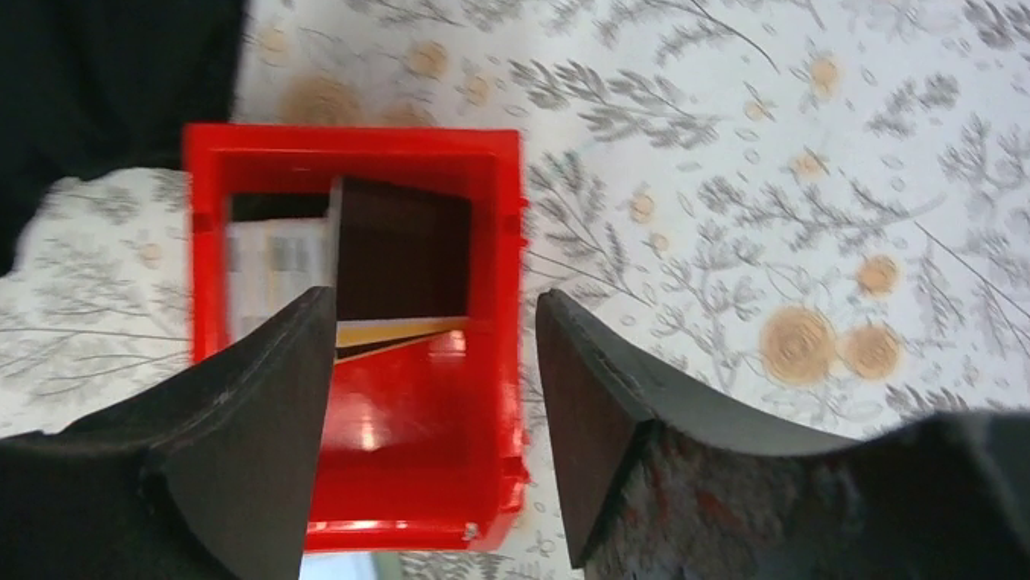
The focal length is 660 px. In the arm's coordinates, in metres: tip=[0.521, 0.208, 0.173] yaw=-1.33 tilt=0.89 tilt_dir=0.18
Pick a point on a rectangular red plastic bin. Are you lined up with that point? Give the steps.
Rectangular red plastic bin: at (420, 480)
Where the gripper would land if lowered vertically: (418, 271)
Gap right in the image ≈ 0.002 m
Gap up in the image ≈ -0.097 m
Image right, in the arm's axes = (cos(yaw), sin(yaw)) = (cos(-1.33), sin(-1.33)) = (0.238, -0.971)
Image up, in the arm's axes = (-sin(yaw), cos(yaw)) = (0.971, 0.238)
Move = gap right × image right + gap up × image up = 0.002 × (0.238, -0.971) + (-0.097) × (0.971, 0.238) = (-0.094, -0.025) m
Goal = tip + move = (0.521, 0.208) + (-0.094, -0.025) = (0.427, 0.183) m
Distance to move = √((-0.094)² + (-0.025)²) = 0.097 m
Lined up (within 0.02 m)? 0.097 ≥ 0.02, so no
